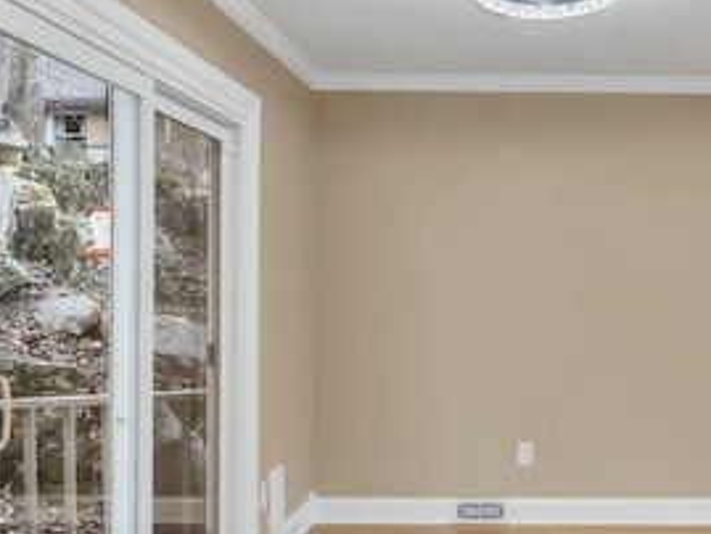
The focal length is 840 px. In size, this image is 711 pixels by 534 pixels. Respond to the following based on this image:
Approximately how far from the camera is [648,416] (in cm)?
439

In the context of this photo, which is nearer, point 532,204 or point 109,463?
point 109,463

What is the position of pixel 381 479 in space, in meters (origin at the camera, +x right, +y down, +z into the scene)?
(0.17, 1.19, 4.72)

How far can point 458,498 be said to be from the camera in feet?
15.2

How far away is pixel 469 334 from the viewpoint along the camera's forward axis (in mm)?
4622

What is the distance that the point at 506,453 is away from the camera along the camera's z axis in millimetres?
4571

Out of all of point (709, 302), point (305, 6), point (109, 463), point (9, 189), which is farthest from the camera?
point (709, 302)

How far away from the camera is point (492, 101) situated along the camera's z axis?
462 centimetres

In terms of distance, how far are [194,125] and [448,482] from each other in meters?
2.38

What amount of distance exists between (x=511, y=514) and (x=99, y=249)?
276 centimetres

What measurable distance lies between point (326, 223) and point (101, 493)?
227cm

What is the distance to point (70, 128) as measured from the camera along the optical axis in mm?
2652

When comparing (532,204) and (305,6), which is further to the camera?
(532,204)

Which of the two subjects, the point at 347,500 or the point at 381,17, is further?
the point at 347,500

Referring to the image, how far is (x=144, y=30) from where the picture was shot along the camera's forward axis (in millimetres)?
2823

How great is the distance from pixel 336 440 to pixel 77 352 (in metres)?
2.27

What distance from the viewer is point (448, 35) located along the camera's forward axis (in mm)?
3816

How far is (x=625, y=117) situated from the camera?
175 inches

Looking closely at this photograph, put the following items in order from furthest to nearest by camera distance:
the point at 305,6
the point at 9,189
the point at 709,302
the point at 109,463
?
the point at 709,302 → the point at 305,6 → the point at 109,463 → the point at 9,189

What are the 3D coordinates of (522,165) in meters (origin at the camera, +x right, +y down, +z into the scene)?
(0.93, -0.57, 4.58)

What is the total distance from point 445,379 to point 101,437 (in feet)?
7.17

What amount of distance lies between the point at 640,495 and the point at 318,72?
2.90 metres

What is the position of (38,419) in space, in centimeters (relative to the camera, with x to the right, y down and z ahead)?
(-87, 44, 265)
